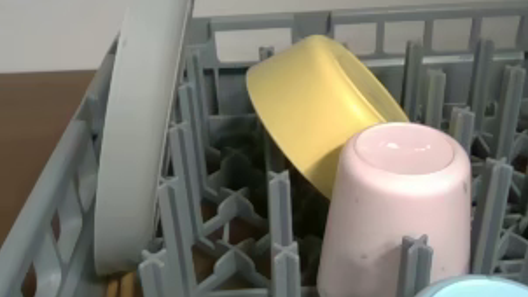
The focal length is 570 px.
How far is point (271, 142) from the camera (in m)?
0.319
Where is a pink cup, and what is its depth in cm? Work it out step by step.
Position in the image: (402, 180)
Edges: (328, 221), (470, 242)
Apparent size = √((470 − 328)² + (242 − 221)²) = 144 px
Actual size ≈ 6.6 cm
Depth = focal length × actual size / apparent size = 570 × 6.6 / 144 = 26.1 cm
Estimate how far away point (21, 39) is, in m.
0.617
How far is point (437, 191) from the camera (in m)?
0.243
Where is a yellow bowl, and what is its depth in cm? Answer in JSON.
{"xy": [320, 98], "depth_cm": 30.6}
